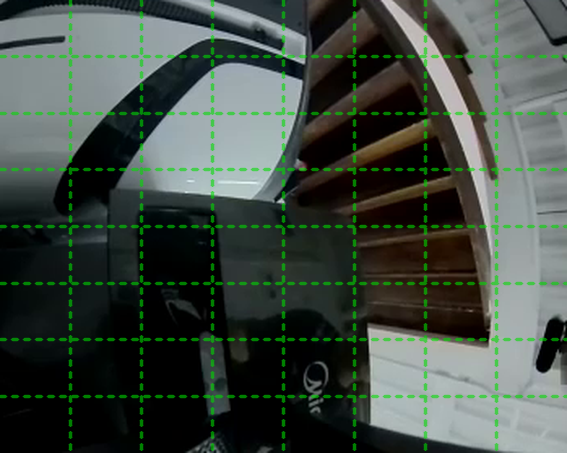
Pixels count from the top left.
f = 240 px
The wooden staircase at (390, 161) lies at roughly 1.40 metres from the camera.
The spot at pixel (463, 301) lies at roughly 1.32 metres from the camera.
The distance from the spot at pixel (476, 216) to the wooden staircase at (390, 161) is 0.56 metres.
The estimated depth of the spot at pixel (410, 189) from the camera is 1.29 metres.
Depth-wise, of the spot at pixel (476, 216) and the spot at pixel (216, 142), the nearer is the spot at pixel (216, 142).
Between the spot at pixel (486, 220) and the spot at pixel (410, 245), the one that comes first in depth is the spot at pixel (486, 220).
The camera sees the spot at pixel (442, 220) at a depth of 1.26 metres.
